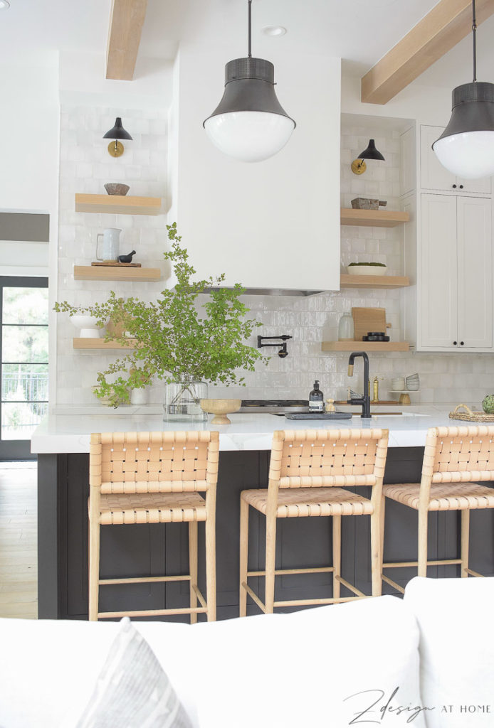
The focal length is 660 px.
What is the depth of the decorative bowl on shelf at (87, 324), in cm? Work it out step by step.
Opposite edges: (70, 317), (104, 334)
Real size ≈ 26.1 cm
Size in pixels = √((104 - 70)² + (334 - 317)²) = 38 px
Distance = focal length × real size / size in pixels = 660 × 26.1 / 38 = 453.3 cm
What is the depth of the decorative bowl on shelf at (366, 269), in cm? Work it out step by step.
Opposite edges: (346, 268), (386, 269)
Real size ≈ 30.6 cm
Size in pixels = √((386 - 346)² + (269 - 268)²) = 40 px
Distance = focal length × real size / size in pixels = 660 × 30.6 / 40 = 504.9 cm
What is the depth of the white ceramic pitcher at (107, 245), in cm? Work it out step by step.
Opposite edges: (108, 228), (108, 262)
Real size ≈ 23.7 cm
Size in pixels = 262 - 228 = 34 px
Distance = focal length × real size / size in pixels = 660 × 23.7 / 34 = 460.1 cm
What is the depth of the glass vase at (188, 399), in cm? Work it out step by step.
Opposite edges: (164, 397), (206, 397)
Real size ≈ 19.7 cm
Size in pixels = 206 - 164 = 42 px
Distance = focal length × real size / size in pixels = 660 × 19.7 / 42 = 309.6 cm
